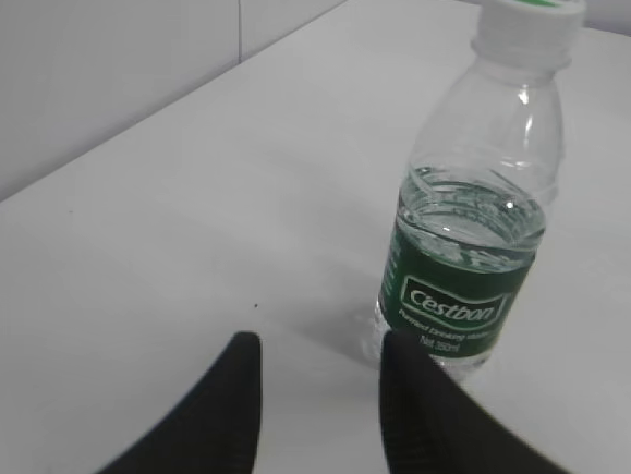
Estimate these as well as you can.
| range to the point at column 307, row 257 | 0.339 meters |
| range to the point at column 257, row 47 | 0.584 meters |
| range to the point at column 532, row 331 | 0.308 meters |
| range to the point at column 554, row 457 | 0.252 meters |
| range to the point at column 599, row 52 | 0.671 meters |
| range to the point at column 592, row 454 | 0.254 meters |
